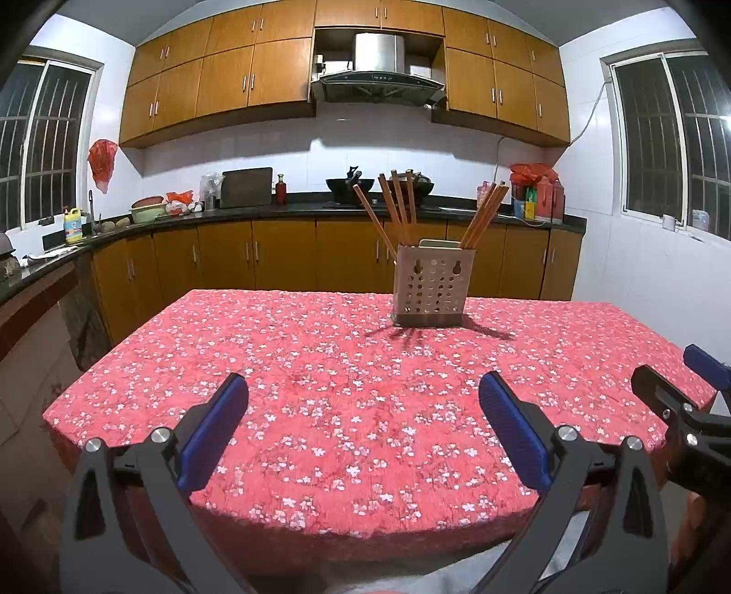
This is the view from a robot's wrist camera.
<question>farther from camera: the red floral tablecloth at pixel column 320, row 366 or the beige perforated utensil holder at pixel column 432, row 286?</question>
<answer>beige perforated utensil holder</answer>
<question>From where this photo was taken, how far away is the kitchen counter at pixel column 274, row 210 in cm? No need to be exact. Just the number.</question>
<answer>151</answer>
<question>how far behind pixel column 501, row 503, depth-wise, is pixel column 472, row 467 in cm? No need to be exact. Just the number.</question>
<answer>4</answer>
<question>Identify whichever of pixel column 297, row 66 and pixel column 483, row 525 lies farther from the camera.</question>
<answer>pixel column 297, row 66</answer>
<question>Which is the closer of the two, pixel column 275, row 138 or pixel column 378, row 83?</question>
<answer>pixel column 378, row 83</answer>
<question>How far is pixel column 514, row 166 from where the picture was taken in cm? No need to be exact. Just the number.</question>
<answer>192</answer>
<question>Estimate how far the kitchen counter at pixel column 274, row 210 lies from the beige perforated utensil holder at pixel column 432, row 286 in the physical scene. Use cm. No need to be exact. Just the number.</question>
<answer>132</answer>
